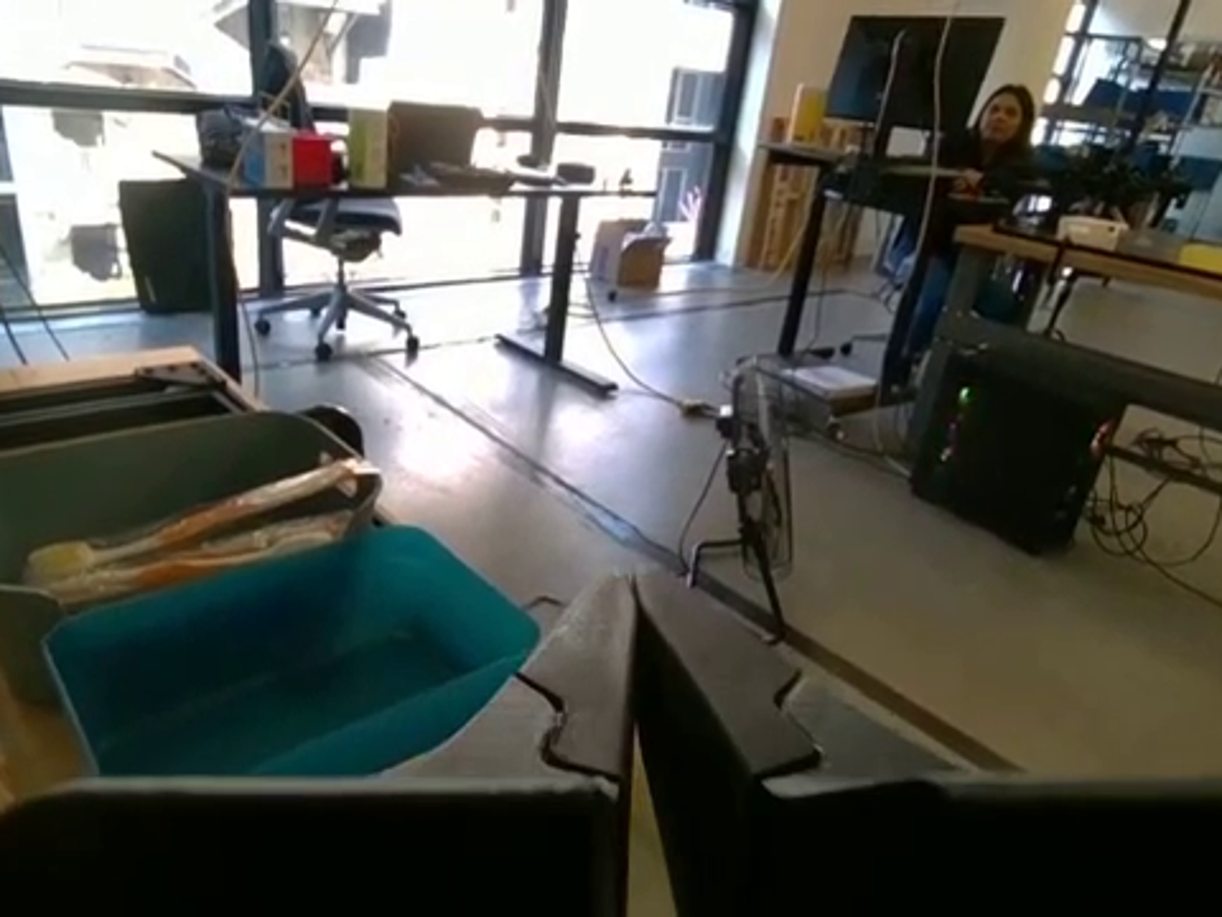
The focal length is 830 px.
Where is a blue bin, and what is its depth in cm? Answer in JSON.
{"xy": [311, 663], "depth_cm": 43.3}
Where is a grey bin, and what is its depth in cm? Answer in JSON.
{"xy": [85, 487], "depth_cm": 46.8}
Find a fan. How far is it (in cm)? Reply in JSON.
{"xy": [754, 416], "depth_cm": 192.8}
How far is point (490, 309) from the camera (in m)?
4.00
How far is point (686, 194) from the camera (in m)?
5.20
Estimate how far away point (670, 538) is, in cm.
228.0
